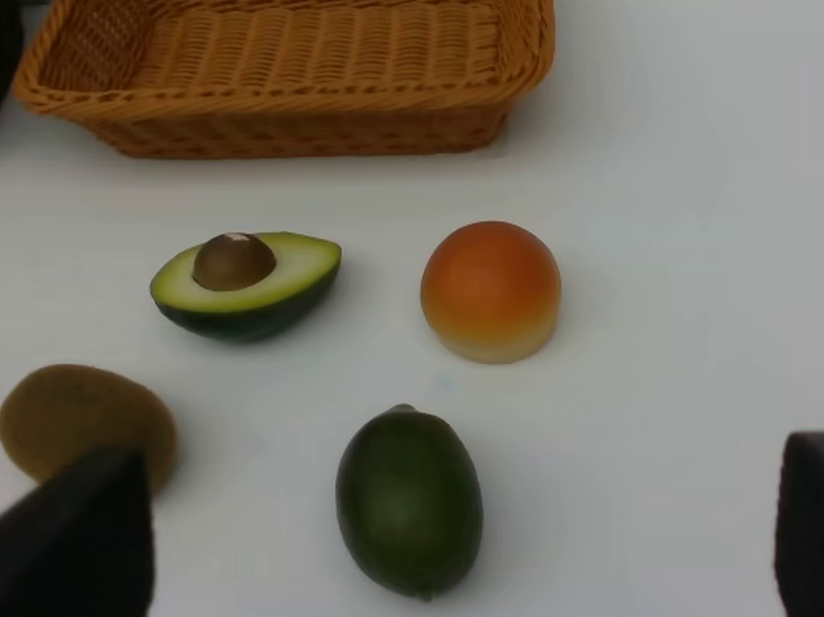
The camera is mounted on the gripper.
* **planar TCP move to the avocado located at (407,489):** 1 cm to the left / 15 cm down.
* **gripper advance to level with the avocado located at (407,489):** 19 cm.
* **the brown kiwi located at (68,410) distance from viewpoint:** 40 cm.
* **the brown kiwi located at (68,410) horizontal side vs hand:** Left.
